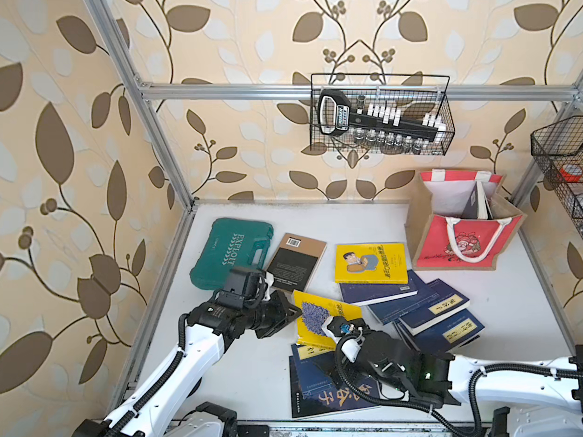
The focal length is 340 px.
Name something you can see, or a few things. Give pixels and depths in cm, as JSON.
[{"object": "black and white large book", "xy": [479, 207], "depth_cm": 92.3}, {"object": "red and burlap canvas bag", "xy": [461, 219], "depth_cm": 86.2}, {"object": "red tape roll in basket", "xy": [571, 173], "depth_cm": 81.5}, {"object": "socket wrench set in basket", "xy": [374, 128], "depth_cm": 87.7}]
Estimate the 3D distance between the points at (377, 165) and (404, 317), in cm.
50.3
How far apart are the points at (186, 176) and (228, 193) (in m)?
0.147
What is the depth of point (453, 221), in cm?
86.7
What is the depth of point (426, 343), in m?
0.864
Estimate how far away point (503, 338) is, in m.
0.890
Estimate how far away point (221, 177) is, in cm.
118.0
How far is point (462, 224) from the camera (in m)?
0.869
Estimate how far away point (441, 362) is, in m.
0.582
